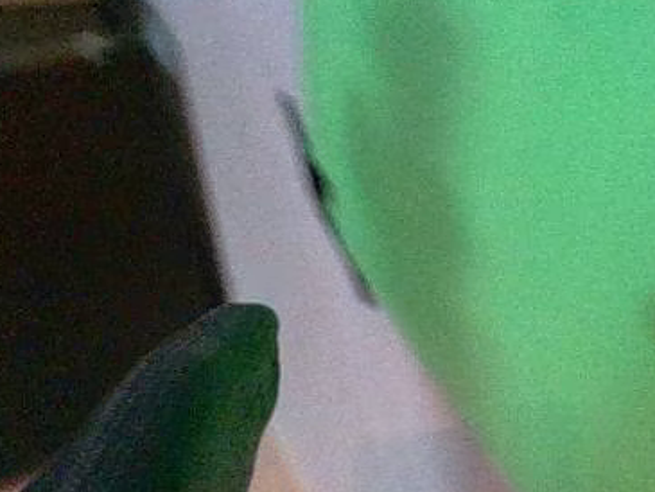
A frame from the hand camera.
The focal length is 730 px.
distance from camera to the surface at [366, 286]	336 mm
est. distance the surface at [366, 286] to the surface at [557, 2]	200 mm
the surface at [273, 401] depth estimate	106 mm
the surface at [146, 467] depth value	67 mm
